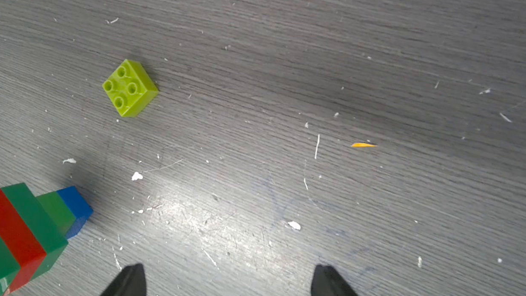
Q: If the small lime brick at (131,89) stays put and the green brick at (32,212) is nudged sideways toward it, is the green brick at (32,212) nudged right or left?
A: Right
Q: With the camera held level facing south, which way from centre lies the green brick at (32,212), east or west?
A: East
Q: In pixel coordinates where y counts downward from the top row, which of the small lime brick at (131,89) or the red block at (9,224) has the smaller y value?
A: The small lime brick
Q: If your eyes travel down the frame, which of the small lime brick at (131,89) or the red block at (9,224) is the final one they meet?
A: The red block
Q: If the arm jogs its gripper a bit to the left in the camera image, does that move it toward or away from the small lime brick at (131,89)?
A: Toward
